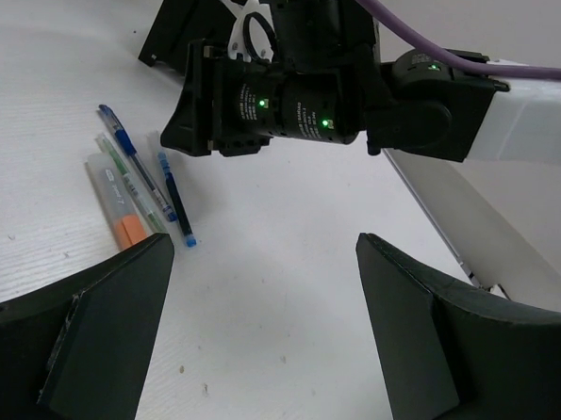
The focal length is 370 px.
Estimate the distance between the fingertips and the blue pen at [110, 120]. (Unit: centimetres) Spell it out.
Thirty-one centimetres
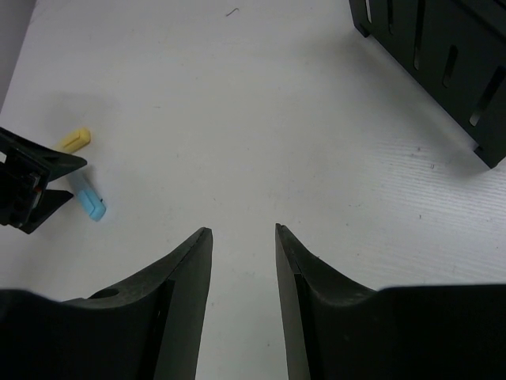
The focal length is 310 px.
Estimate the distance between the fingertips and the pale yellow marker at [76, 140]. (Unit: centimetres) Spell it out.
Forty-one centimetres
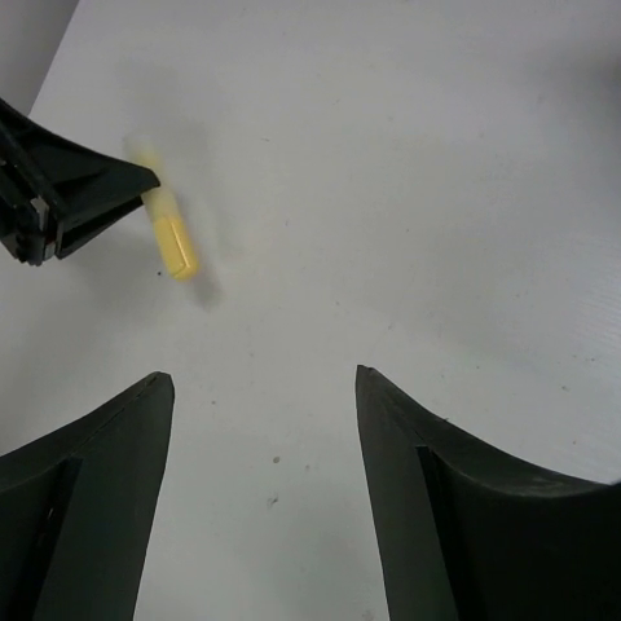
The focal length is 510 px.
Estimate the distance between the fingertips and the pale yellow marker at [174, 242]. (Unit: centimetres) Spell it out.
Twenty-three centimetres
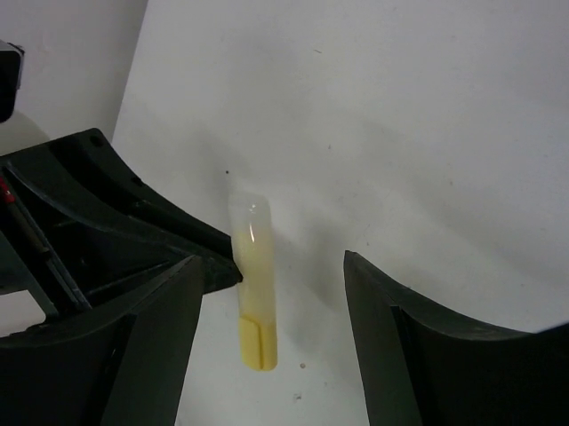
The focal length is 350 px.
Estimate the distance between the fingertips and the pale yellow marker at [250, 210]. (Unit: centimetres) Spell it out.
Four centimetres
